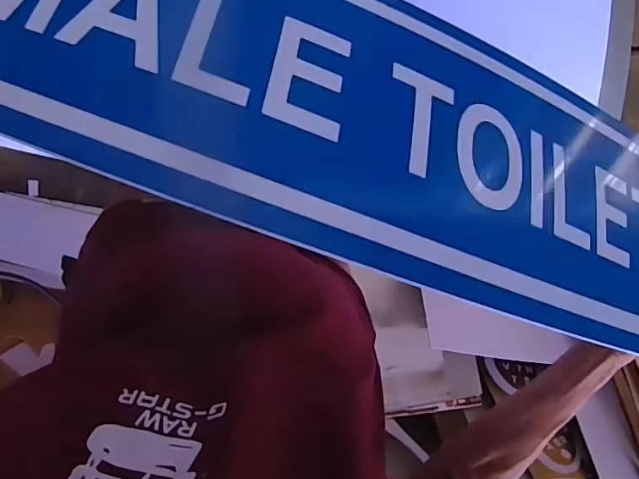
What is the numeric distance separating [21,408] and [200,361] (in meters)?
0.112

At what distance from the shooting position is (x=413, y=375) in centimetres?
138.0

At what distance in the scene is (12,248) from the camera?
122.1 centimetres

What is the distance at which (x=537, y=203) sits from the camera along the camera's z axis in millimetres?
356

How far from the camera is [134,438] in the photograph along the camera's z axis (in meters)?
0.241

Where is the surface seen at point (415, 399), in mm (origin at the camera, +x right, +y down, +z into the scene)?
(280, 427, 1351)

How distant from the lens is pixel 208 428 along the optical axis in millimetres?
262

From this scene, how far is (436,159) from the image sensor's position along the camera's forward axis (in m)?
0.326

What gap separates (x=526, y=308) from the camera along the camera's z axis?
0.327 metres

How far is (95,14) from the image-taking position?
25.1cm

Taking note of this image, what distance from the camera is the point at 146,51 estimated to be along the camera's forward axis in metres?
0.261

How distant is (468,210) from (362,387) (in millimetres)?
142

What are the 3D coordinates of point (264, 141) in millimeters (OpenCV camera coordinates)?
(-29, -53, 279)

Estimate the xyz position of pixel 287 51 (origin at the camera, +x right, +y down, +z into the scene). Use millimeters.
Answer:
(-16, -112, 299)
